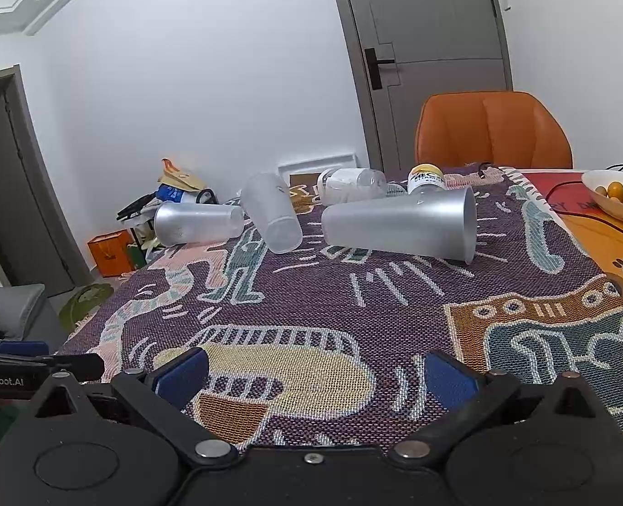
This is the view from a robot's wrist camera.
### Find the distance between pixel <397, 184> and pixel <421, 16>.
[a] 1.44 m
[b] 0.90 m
[a] 1.44 m

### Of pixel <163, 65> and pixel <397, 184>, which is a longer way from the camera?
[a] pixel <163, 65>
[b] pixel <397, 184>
[a] pixel <163, 65>

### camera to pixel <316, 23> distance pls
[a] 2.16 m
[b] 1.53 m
[b] 1.53 m

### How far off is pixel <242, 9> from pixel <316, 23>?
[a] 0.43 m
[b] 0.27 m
[a] 0.43 m

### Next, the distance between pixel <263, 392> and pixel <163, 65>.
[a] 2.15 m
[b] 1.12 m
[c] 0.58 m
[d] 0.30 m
[a] 2.15 m

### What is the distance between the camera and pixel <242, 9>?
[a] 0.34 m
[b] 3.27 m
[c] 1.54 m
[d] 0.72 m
[c] 1.54 m

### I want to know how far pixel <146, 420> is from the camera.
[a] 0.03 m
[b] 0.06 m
[b] 0.06 m

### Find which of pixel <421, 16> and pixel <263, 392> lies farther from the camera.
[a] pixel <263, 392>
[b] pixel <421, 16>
[b] pixel <421, 16>

